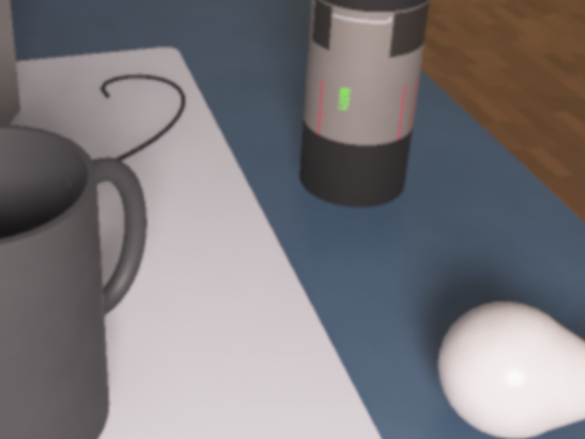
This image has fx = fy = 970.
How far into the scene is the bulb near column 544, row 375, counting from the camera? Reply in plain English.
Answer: About 38.0cm.
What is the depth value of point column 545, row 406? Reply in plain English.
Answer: The camera is 38.2cm from point column 545, row 406.
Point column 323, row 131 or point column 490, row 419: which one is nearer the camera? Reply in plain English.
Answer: Point column 490, row 419.
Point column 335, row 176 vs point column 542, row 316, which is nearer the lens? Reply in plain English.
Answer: point column 542, row 316
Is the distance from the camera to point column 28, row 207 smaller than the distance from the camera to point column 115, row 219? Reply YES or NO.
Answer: YES
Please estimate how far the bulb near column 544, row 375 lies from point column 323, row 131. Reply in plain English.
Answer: 19.5cm
